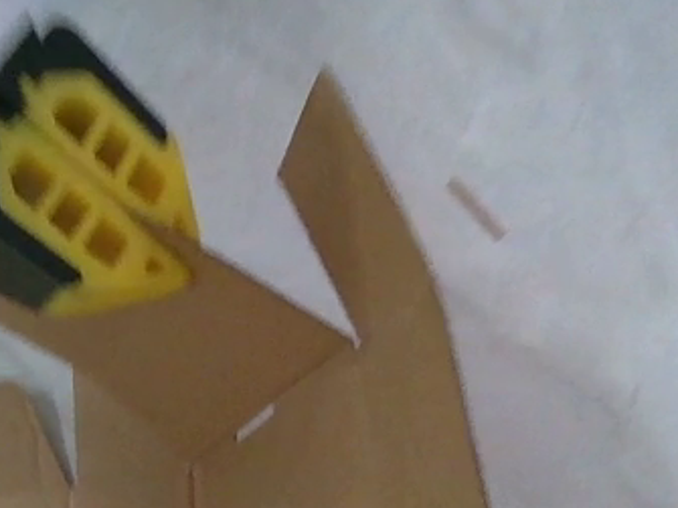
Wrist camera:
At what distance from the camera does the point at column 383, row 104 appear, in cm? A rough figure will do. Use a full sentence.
The point at column 383, row 104 appears at a camera distance of 43 centimetres.
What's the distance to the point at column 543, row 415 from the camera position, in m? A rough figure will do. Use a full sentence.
The camera sees the point at column 543, row 415 at a depth of 0.35 metres.
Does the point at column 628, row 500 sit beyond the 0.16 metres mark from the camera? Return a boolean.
True
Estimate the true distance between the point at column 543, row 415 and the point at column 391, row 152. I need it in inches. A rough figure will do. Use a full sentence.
The Euclidean distance from the point at column 543, row 415 to the point at column 391, row 152 measures 6 inches.
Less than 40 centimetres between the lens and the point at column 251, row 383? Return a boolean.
True
